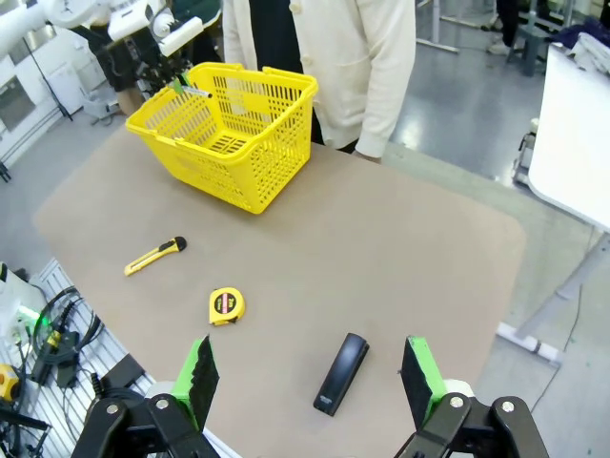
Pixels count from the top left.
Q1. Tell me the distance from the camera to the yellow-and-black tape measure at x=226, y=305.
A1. 547 mm

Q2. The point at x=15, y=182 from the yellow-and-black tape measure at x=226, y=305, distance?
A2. 3752 mm

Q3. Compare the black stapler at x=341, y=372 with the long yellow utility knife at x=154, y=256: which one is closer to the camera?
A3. The black stapler

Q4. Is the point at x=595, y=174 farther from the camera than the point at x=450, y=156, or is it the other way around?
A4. The point at x=450, y=156

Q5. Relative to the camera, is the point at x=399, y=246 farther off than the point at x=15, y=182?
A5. Nope

